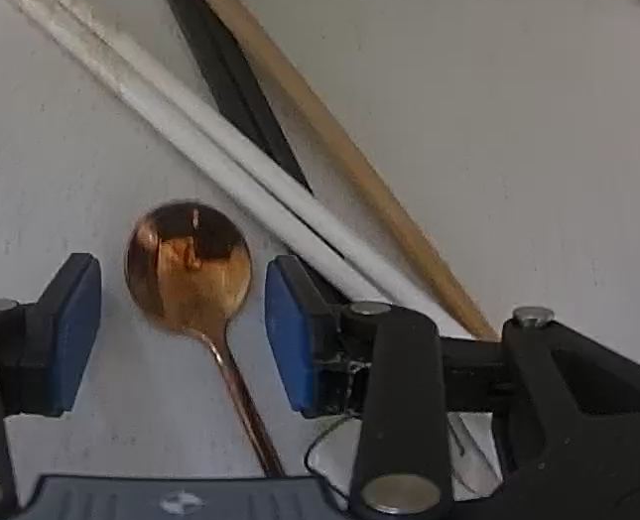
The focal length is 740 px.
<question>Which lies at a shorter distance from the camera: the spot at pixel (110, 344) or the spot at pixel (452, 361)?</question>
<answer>spot at pixel (452, 361)</answer>
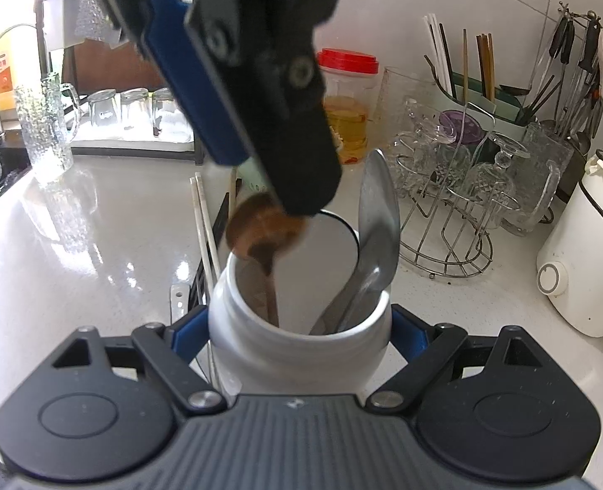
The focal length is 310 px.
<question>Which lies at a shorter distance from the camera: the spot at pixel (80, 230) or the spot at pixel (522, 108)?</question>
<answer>spot at pixel (80, 230)</answer>
